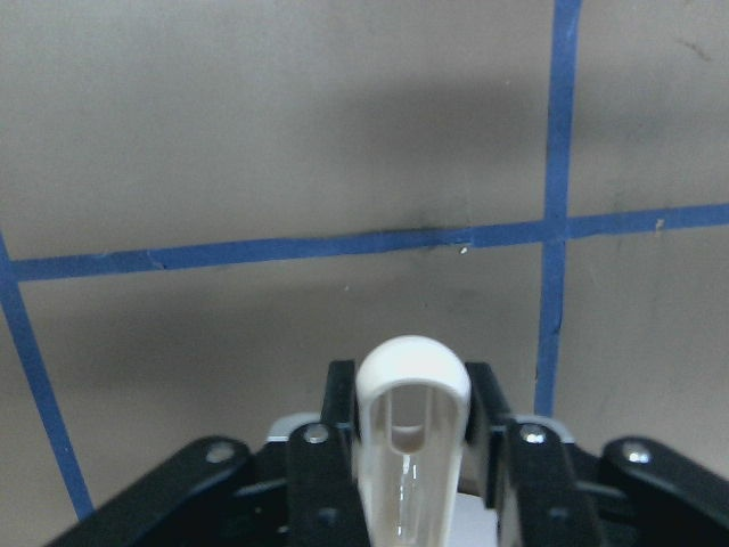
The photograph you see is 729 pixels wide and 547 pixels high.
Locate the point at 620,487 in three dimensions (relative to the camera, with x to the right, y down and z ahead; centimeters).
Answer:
(4.8, 4.1, 10.0)

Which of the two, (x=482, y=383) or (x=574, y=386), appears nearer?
(x=482, y=383)

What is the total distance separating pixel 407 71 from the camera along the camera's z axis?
0.20 metres

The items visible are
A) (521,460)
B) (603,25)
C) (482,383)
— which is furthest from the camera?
(603,25)

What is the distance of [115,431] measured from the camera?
24.4cm

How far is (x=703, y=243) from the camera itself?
0.23 m

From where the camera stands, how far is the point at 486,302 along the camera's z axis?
9.22 inches

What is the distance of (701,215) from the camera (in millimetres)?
227

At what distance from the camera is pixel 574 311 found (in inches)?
9.41

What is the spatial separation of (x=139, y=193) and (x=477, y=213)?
13.7 cm

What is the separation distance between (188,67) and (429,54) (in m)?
0.09

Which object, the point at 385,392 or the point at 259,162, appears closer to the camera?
the point at 385,392

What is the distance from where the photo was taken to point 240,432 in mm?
249

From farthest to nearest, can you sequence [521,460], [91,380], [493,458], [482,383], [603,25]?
[91,380], [603,25], [482,383], [493,458], [521,460]

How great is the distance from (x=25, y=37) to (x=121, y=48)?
3.3cm

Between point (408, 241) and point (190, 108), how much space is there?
100mm

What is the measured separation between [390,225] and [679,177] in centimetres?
12.3

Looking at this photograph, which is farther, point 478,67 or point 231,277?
point 231,277

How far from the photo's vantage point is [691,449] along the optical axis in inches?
10.72

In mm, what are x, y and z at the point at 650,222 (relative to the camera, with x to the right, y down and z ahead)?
(121, -21, 226)

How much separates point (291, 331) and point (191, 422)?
6.6cm

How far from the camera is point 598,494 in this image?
100 millimetres

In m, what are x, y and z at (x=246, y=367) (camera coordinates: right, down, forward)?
(-0.055, 0.043, 0.237)
